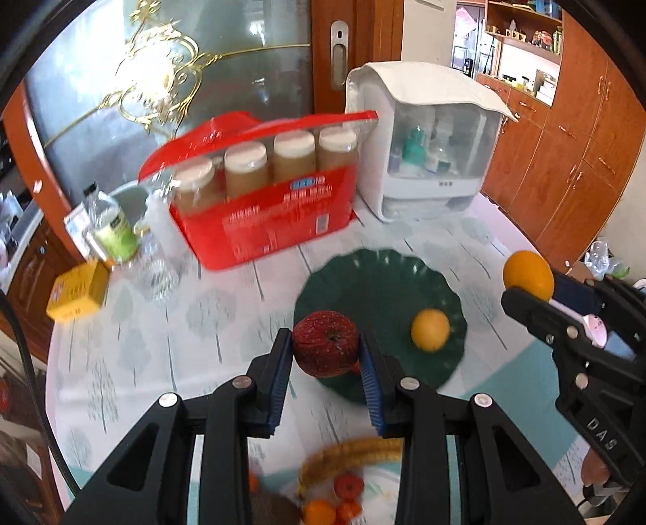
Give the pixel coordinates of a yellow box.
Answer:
(77, 295)

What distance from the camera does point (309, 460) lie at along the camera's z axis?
0.21 metres

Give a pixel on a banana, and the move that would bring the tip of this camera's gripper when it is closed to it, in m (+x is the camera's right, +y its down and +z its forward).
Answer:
(351, 454), offset (0.032, 0.156, 0.079)

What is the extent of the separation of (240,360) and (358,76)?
47.9 cm

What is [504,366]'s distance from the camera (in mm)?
284

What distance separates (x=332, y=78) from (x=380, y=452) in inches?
24.10

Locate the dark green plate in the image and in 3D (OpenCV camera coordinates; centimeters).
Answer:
[380,282], at (8.9, 1.4, 37.2)

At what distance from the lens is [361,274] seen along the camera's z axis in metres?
0.38

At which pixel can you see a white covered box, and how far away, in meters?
(428, 153), 0.371 meters

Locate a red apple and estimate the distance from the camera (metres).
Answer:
(325, 347), 0.105 metres

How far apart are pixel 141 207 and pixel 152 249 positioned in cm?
13.3

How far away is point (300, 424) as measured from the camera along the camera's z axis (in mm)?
260

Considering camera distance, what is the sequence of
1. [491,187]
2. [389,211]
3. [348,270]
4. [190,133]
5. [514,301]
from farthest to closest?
1. [491,187]
2. [389,211]
3. [348,270]
4. [190,133]
5. [514,301]

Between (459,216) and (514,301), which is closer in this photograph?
(514,301)

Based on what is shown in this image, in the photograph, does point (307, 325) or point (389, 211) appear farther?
point (389, 211)

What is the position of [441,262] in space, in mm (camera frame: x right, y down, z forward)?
(214, -20, 408)

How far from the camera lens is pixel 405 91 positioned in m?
0.26

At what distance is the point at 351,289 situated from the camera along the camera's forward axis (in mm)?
366

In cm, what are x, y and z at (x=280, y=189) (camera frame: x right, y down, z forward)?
(-5.5, -11.2, 31.5)

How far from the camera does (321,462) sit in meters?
0.21

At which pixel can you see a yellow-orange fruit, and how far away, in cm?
[430, 329], 28.4 cm

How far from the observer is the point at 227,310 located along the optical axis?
0.36 metres

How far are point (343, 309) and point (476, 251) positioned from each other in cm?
30.4
